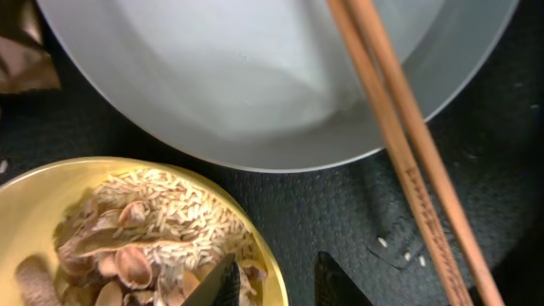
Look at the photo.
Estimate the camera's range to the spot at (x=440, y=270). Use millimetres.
About 118 millimetres from the camera.

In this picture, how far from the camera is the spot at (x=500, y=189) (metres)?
It's roughly 0.150 metres from the lens.

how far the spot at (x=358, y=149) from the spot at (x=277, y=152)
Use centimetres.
About 3.4 centimetres.

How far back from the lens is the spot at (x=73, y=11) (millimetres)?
Its depth is about 118 millimetres.

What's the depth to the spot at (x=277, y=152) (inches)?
5.2 inches from the camera.

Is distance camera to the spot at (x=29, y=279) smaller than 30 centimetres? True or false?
True

